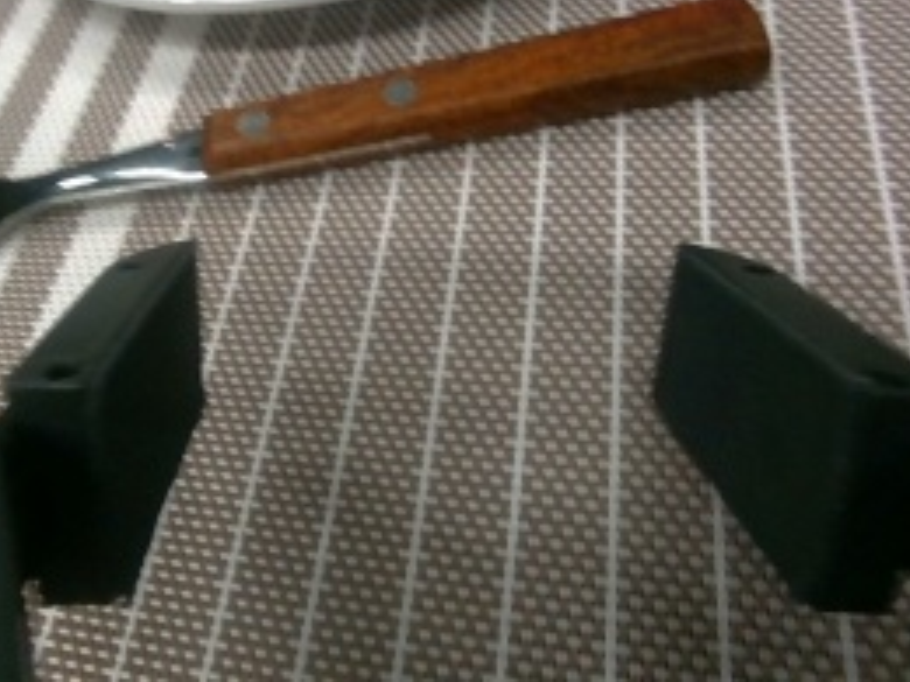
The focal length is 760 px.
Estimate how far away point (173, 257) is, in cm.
9.1
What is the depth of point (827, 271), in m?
0.110
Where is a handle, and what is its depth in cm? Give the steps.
Location: (649, 61)
Edges: (203, 155), (764, 33)
Size in pixels = √((764 - 203)² + (155 - 33)²) = 574 px
Real size ≈ 9.6 cm
Depth = focal length × real size / size in pixels = 760 × 9.6 / 574 = 12.7 cm
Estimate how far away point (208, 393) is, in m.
0.122
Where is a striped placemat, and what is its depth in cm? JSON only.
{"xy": [446, 519], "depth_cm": 10.4}
